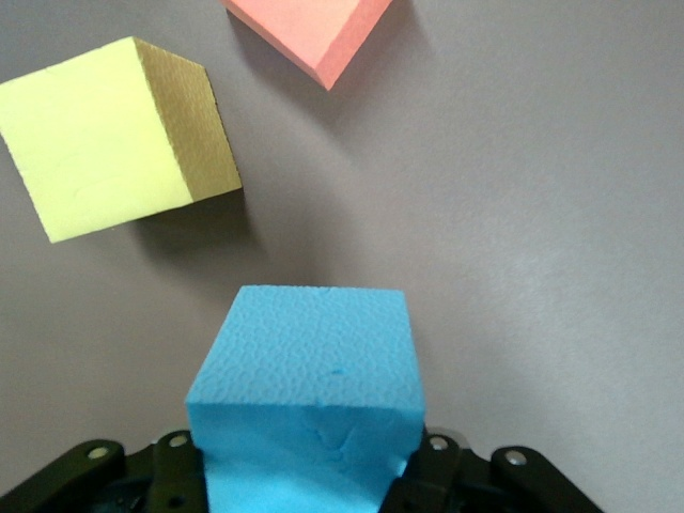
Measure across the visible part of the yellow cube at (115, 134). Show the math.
True span ≈ 8.6 cm
Edges: (16, 166), (216, 102)
Span in pixels = √((216 - 16)² + (166 - 102)²) = 210 px
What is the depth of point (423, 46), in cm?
19.0
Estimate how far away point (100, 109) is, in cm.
14.8
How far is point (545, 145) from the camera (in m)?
0.198
